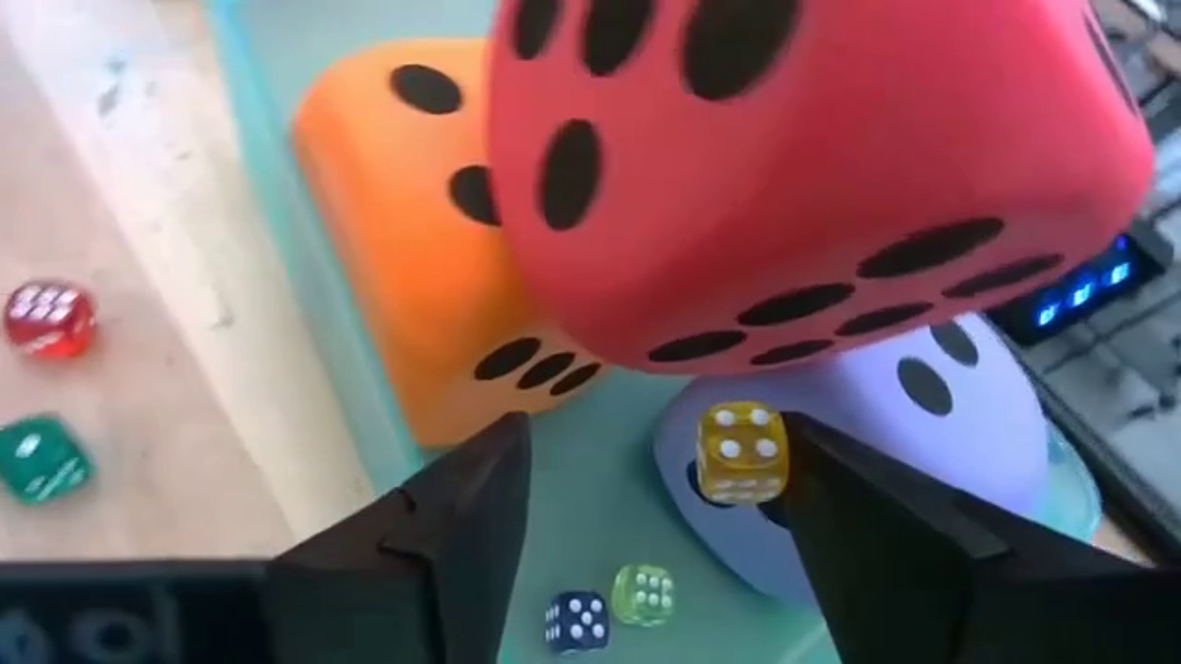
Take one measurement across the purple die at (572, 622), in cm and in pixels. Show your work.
True size ≈ 1.6 cm
Endpoints: (547, 622), (608, 622)
Apparent size = 608 − 547 = 61 px
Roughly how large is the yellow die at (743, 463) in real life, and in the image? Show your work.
True size ≈ 1.6 cm
Endpoints: (743, 403), (743, 502)
Apparent size = 502 − 403 = 99 px
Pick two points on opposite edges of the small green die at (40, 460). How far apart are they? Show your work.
True size ≈ 1.8 cm
Endpoints: (24, 420), (56, 496)
Apparent size = √((56 − 24)² + (496 − 420)²) = 82 px
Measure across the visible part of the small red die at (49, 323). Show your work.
True size ≈ 1.9 cm
Endpoints: (49, 281), (49, 356)
Apparent size = 356 − 281 = 75 px
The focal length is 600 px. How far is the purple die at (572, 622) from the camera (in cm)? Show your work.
Depth = focal length × true size ÷ apparent size = 600 × 1.6 ÷ 61 = 15.7 cm
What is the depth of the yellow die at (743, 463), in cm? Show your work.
Depth = focal length × true size ÷ apparent size = 600 × 1.6 ÷ 99 = 9.7 cm
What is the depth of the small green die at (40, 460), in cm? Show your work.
Depth = focal length × true size ÷ apparent size = 600 × 1.8 ÷ 82 = 13.2 cm
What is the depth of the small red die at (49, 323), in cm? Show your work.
Depth = focal length × true size ÷ apparent size = 600 × 1.9 ÷ 75 = 15.2 cm
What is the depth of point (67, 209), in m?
0.172
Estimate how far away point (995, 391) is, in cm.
16.1
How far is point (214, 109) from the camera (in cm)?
21.3
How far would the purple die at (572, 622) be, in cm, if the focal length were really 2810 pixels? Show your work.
Depth = focal length × true size ÷ apparent size = 2810 × 1.6 ÷ 61 = 73.7 cm
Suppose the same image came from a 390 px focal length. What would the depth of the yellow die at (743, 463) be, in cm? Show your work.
Depth = focal length × true size ÷ apparent size = 390 × 1.6 ÷ 99 = 6.3 cm
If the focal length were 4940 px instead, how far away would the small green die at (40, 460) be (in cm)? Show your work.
Depth = focal length × true size ÷ apparent size = 4940 × 1.8 ÷ 82 = 108.4 cm
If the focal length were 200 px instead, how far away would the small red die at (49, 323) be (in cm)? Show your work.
Depth = focal length × true size ÷ apparent size = 200 × 1.9 ÷ 75 = 5.1 cm
